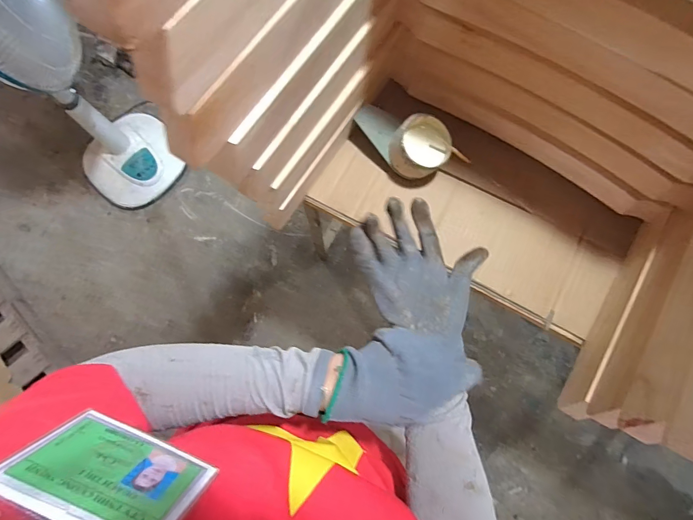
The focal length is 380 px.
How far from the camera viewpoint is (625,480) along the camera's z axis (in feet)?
4.170

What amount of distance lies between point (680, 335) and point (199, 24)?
1.673ft

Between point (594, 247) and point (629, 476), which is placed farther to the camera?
point (629, 476)

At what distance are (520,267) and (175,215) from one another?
4.118 ft

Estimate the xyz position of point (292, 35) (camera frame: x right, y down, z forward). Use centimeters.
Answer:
(-4.8, -19.7, 33.2)

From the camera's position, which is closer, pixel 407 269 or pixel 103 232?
pixel 407 269

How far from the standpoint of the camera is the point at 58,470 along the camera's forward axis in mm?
200

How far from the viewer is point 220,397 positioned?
30.4cm

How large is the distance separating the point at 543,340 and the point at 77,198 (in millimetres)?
1767

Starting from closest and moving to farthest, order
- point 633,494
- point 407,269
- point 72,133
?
point 407,269 < point 633,494 < point 72,133

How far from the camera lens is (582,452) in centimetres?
128.6

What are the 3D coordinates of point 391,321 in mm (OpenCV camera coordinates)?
(46, 63, 386)

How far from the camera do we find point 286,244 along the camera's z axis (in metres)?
1.382

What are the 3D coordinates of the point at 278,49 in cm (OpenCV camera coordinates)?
(-5.8, -18.1, 32.4)

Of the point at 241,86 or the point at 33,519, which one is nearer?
the point at 33,519

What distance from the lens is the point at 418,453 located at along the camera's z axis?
0.352 metres

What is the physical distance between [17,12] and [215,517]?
3.342 ft

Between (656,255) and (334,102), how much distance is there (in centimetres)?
46.8

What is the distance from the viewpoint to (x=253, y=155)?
0.380m

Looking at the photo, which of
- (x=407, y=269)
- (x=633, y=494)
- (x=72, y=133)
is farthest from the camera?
(x=72, y=133)

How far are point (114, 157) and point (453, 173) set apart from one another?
1.334m

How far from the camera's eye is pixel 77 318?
132.4cm

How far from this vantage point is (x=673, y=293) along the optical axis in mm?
428
